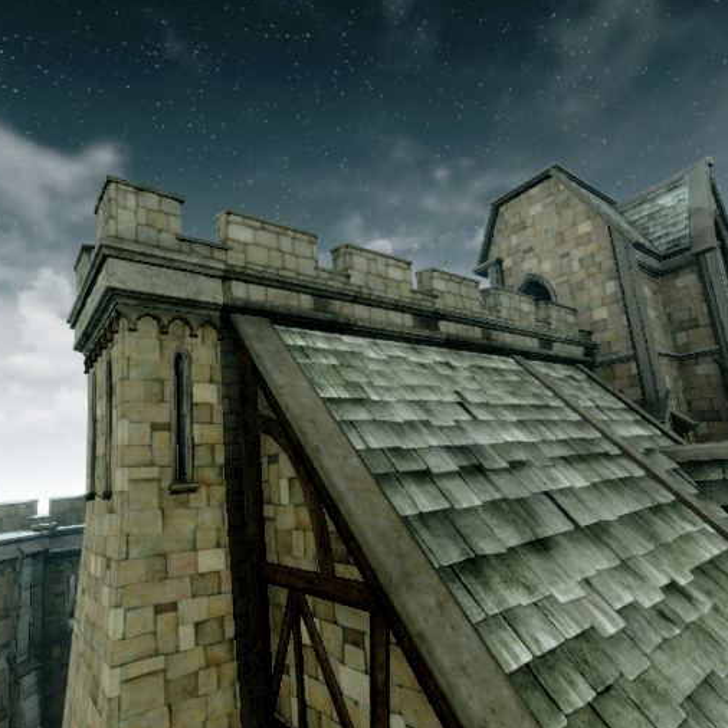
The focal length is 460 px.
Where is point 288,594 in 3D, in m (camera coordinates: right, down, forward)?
(-1.21, 3.67, 7.09)

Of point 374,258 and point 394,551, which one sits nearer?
point 394,551

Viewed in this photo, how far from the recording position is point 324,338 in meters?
10.2

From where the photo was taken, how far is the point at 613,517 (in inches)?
355

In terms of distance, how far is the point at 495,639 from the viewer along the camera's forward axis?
528 centimetres

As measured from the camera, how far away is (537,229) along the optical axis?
68.7ft

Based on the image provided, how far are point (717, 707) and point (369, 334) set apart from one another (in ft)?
28.5

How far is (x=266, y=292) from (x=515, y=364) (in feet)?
28.1

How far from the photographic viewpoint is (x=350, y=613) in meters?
5.92

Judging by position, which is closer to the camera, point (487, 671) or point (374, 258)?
point (487, 671)

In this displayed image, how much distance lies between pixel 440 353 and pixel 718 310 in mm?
12368

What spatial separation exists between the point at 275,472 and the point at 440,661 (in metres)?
4.09

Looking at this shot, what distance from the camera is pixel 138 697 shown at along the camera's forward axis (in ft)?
21.1

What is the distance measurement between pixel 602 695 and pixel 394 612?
266 cm

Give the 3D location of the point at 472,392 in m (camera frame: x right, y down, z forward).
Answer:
(2.61, 0.70, 11.25)

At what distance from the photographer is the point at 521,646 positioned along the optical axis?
211 inches

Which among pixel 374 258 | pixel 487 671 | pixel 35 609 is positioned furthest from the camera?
pixel 35 609

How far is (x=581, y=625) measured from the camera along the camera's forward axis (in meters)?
6.09

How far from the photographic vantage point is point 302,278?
33.4ft

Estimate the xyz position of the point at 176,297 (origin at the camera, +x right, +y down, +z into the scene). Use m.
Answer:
(-3.40, -1.19, 8.25)

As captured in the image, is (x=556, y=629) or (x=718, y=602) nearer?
(x=556, y=629)

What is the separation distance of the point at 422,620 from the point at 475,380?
25.6 ft

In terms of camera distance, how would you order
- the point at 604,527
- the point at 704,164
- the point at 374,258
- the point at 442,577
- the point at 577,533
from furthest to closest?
the point at 704,164 > the point at 374,258 > the point at 604,527 > the point at 577,533 > the point at 442,577
